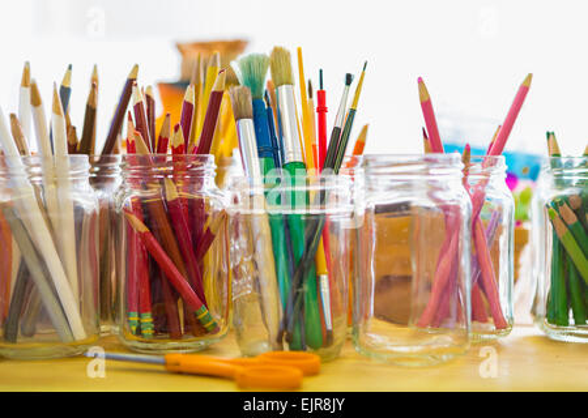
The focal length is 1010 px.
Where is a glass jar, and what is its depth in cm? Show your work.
Pixel: (413, 261)
Opposite edges: (410, 363), (416, 157)
Span in pixels = sqrt((416 - 410)**2 + (363 - 157)**2) = 206 px
True span ~ 13.7 cm
Distance = focal length * true span / span in pixels = 1010 * 13.7 / 206 = 67.2 cm
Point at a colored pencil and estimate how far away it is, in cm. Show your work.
Pixel: (64, 195)
Opposite edges: (54, 85), (75, 294)
Span in pixels = sqrt((75 - 54)**2 + (294 - 85)**2) = 210 px
True span ~ 14.3 cm
Distance = focal length * true span / span in pixels = 1010 * 14.3 / 210 = 68.8 cm
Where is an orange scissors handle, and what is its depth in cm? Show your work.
Pixel: (237, 371)
Opposite edges: (166, 361), (301, 380)
Span in pixels = sqrt((301 - 166)**2 + (380 - 361)**2) = 136 px
True span ~ 8.1 cm
Distance = focal length * true span / span in pixels = 1010 * 8.1 / 136 = 60.2 cm
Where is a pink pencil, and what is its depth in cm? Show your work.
Pixel: (511, 118)
Opposite edges: (494, 154), (531, 75)
Span in pixels = sqrt((531 - 494)**2 + (154 - 75)**2) = 87 px
True span ~ 6.3 cm
Distance = focal length * true span / span in pixels = 1010 * 6.3 / 87 = 73.1 cm
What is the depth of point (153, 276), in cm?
68.6
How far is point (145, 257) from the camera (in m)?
0.688
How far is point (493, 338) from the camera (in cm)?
72.4
